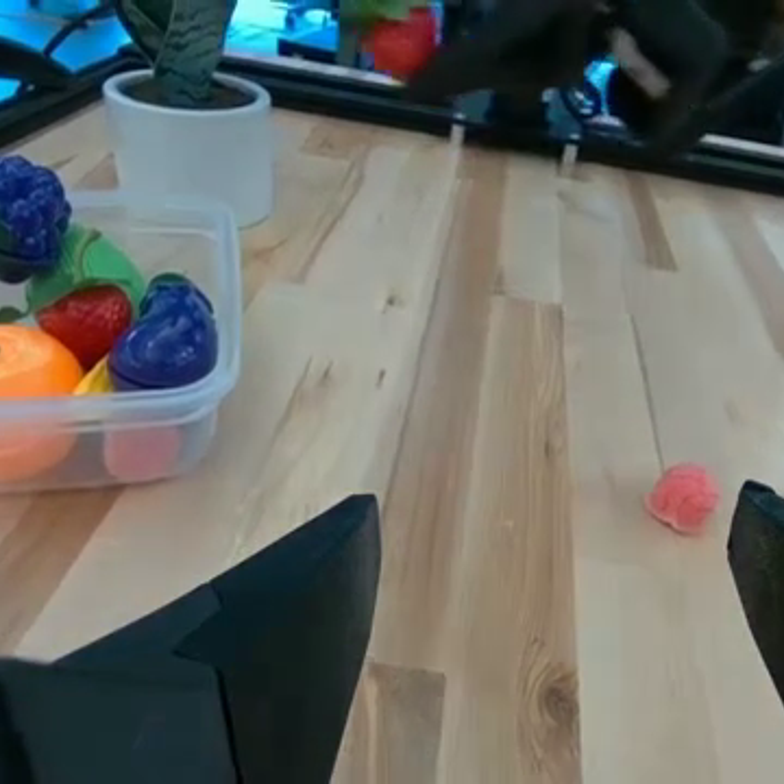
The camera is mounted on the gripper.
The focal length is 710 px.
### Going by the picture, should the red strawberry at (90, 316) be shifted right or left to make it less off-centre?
right

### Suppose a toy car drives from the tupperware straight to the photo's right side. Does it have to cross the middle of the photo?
yes

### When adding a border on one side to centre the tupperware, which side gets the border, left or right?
left

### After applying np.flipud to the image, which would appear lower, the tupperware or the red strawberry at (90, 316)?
the red strawberry

